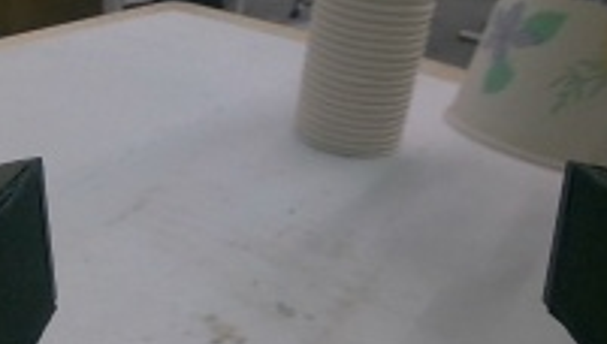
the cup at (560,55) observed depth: 23.2 cm.
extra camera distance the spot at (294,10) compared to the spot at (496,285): 297.9 cm.
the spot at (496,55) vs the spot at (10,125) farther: The spot at (10,125).
